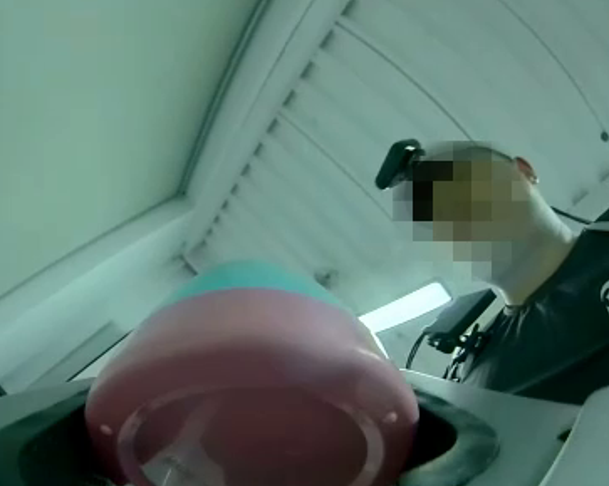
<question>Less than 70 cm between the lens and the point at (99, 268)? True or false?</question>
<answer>False</answer>
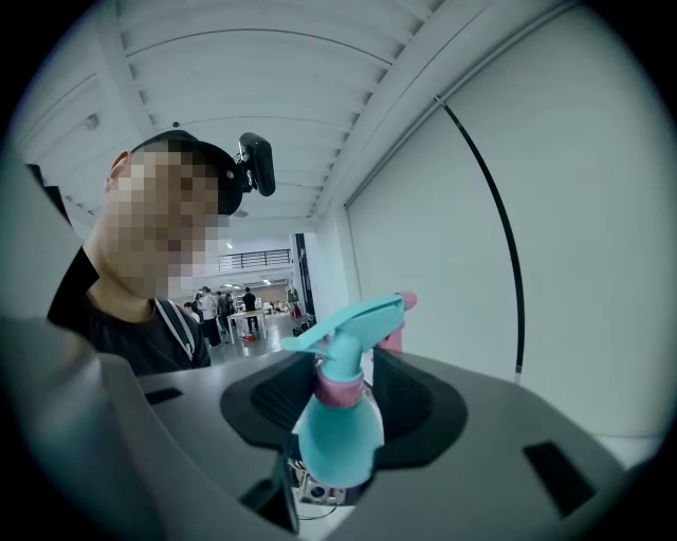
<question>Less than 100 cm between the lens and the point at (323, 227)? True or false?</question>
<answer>False</answer>
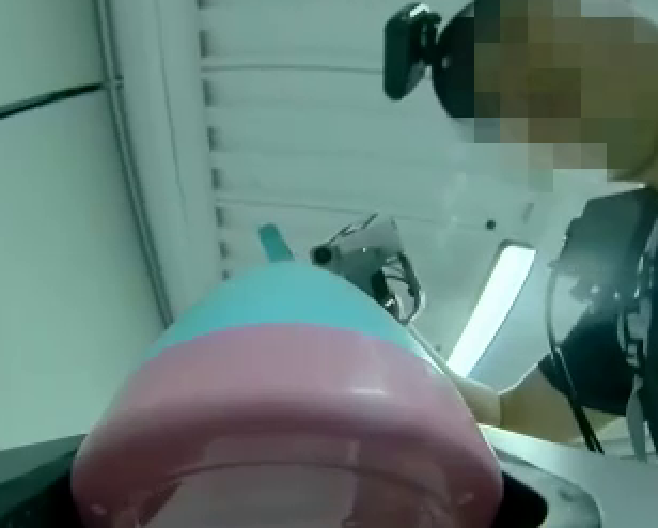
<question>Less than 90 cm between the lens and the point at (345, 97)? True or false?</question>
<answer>False</answer>
